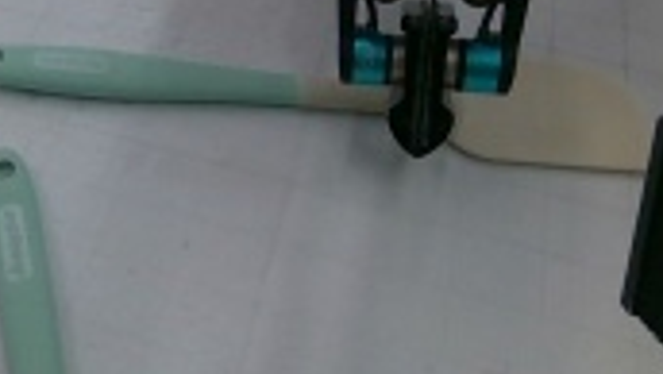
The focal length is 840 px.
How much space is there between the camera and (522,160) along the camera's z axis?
269mm

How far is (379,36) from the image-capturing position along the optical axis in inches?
9.20

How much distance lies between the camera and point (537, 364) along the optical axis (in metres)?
0.234

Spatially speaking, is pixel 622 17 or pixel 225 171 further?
pixel 622 17

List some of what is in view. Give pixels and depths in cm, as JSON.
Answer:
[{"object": "spatula", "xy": [291, 90], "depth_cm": 26.7}]

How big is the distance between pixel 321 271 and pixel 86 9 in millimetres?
122

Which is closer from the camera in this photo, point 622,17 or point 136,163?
point 136,163

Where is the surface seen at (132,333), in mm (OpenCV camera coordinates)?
(-52, 38, 217)

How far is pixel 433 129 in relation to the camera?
24.2cm

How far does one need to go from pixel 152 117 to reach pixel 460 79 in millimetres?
91

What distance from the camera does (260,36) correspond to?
11.06 inches

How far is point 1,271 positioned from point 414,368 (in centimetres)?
10.9

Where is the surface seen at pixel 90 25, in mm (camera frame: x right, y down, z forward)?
(-81, -55, 272)

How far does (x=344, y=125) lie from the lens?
0.872ft

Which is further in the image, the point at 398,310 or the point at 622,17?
the point at 622,17

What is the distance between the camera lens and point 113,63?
0.840ft

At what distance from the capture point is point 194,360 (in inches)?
8.52
